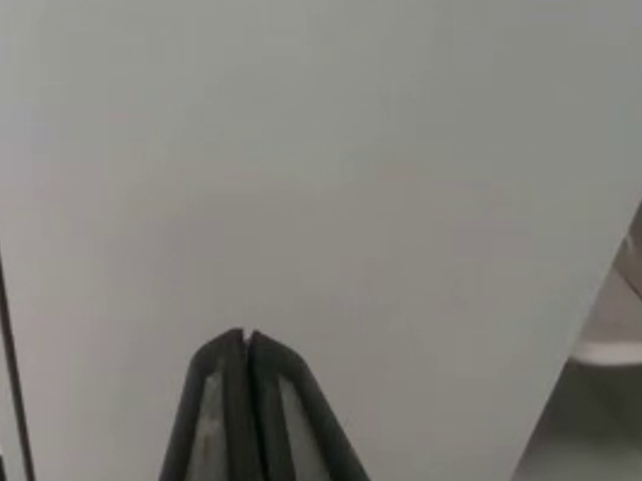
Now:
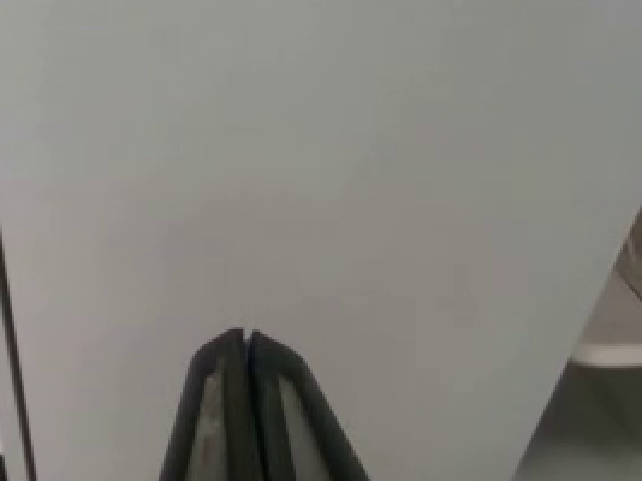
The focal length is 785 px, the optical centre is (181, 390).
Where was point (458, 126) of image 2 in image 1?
[455, 124]
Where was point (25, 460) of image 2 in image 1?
[23, 461]
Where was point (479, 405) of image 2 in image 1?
[479, 404]
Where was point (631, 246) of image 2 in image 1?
[630, 243]
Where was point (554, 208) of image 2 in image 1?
[552, 206]
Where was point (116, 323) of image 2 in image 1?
[113, 324]
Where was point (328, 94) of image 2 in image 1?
[324, 94]
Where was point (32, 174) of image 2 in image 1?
[28, 175]
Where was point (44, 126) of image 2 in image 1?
[39, 127]
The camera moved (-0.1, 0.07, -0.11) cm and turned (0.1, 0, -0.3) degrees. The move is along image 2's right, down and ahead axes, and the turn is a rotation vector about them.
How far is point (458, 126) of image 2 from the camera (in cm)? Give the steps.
Match in image 1: (455, 124)
Lens distortion: small
With the camera's turn undone = (455, 124) rotated by (-0.1, 0, 0.3) degrees = (456, 127)
Parallax in x = 456 − 458 = -2 px, too small to triangulate
Estimated depth ≈ 25.6 cm
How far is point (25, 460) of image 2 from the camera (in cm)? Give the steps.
Match in image 1: (23, 461)
Lens distortion: small
With the camera's turn undone = (23, 461) rotated by (-0.1, 0, 0.3) degrees = (23, 462)
Parallax in x = 23 − 25 = -2 px, too small to triangulate
Estimated depth ≈ 32.6 cm
